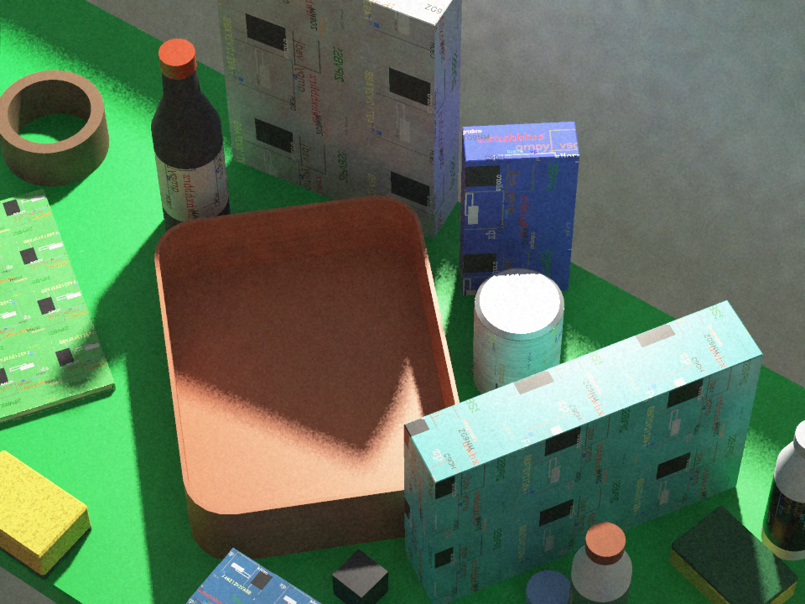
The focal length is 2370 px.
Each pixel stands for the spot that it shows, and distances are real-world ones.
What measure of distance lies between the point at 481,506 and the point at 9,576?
1182 mm

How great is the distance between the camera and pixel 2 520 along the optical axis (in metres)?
1.914

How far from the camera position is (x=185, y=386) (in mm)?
2031

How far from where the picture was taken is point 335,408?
201.6 centimetres

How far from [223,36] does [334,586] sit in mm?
489

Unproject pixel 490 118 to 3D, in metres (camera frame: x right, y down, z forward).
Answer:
(0.089, -0.186, 2.397)

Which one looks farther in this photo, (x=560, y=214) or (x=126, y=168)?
(x=126, y=168)

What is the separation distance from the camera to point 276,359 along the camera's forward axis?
6.715ft

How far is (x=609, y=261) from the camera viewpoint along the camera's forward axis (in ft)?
8.032

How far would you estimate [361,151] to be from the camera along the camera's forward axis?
2.074 meters

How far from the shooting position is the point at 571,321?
2.072 metres

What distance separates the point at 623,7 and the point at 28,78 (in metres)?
0.549

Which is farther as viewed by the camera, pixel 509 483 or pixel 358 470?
pixel 358 470

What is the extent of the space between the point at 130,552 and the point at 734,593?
49.1cm

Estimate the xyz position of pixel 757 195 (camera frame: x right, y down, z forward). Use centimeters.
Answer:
(33.4, -10.0, 222.3)

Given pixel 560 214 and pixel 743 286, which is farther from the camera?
pixel 743 286

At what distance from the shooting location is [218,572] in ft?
6.030
